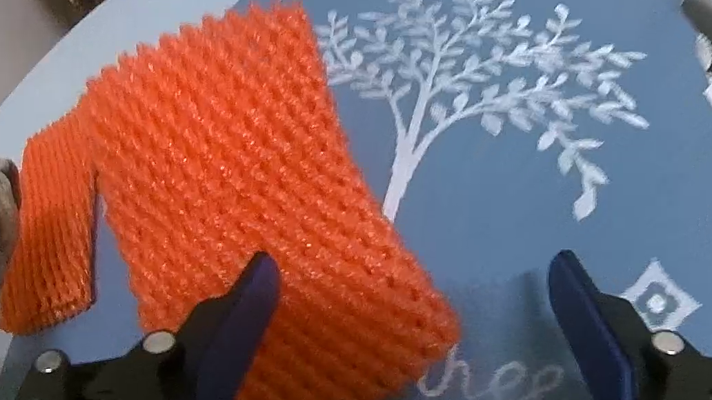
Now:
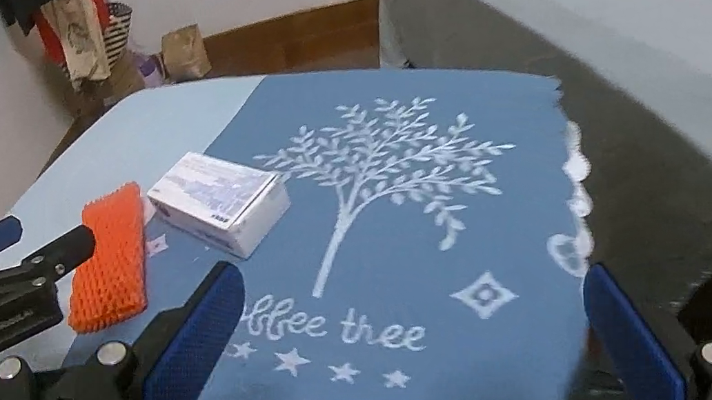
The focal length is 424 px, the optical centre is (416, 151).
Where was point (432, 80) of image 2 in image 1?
out of view
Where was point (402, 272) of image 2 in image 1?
[517, 258]
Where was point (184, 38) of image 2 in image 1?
out of view
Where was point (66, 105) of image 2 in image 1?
[65, 21]
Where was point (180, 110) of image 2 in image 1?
[168, 2]
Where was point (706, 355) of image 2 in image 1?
on the gripper
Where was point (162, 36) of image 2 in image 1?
out of view
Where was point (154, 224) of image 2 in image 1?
hidden
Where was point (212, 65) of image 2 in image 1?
out of view
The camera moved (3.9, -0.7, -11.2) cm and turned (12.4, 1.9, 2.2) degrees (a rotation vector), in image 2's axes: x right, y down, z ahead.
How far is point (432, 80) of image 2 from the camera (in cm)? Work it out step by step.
Same point in image 1: out of view, so can't triangulate
Estimated depth ≈ 42.8 cm
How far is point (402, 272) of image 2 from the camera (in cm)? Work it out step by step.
Same point in image 1: (517, 258)
Lens distortion: small
Corrected for the turn = (517, 258) rotated by (-12.4, -1.9, -2.2) degrees = (516, 357)
Shift in x = 516 − 402 = 114 px
Pixels from centre = 516 − 416 = 100 px
Depth = (focal length × move right − pixels from centre × move ahead) ÷ shift = (424 × 3.9 − 100 × (-11.2)) ÷ 114 = (1653.6 − (-1120)) ÷ 114 = 2773.6 ÷ 114 = 24.3 cm
